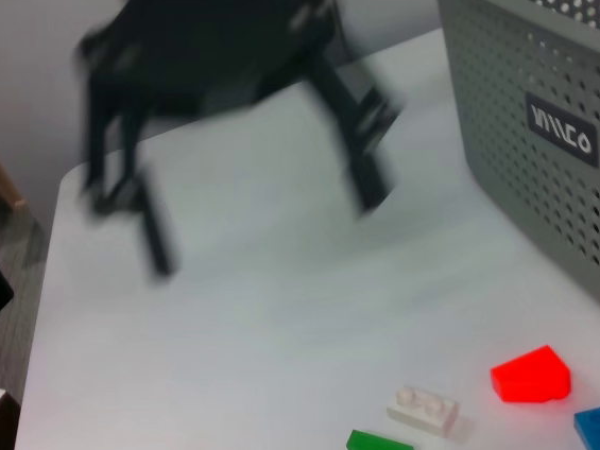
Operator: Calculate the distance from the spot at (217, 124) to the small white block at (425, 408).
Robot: 418mm
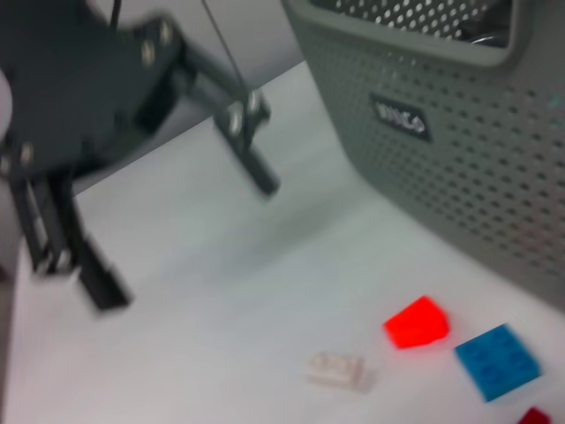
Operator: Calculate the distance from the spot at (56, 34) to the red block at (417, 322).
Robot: 237mm
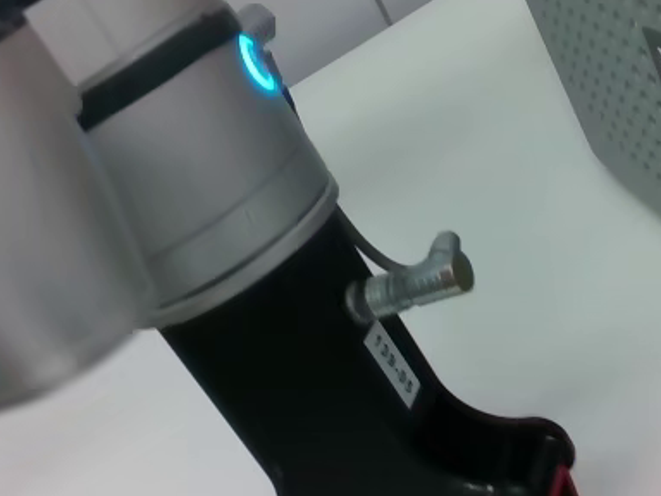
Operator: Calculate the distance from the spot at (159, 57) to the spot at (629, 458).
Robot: 214mm
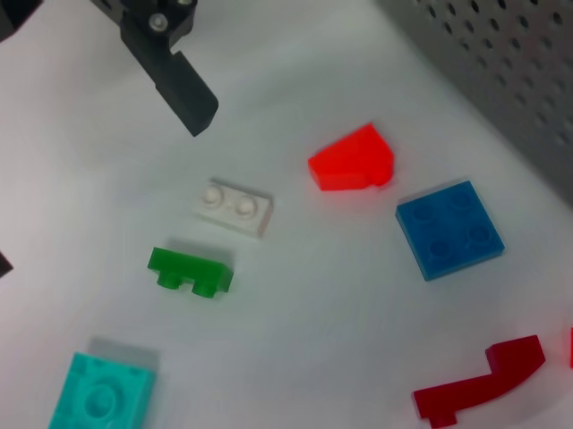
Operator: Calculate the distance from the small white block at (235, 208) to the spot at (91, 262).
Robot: 68mm
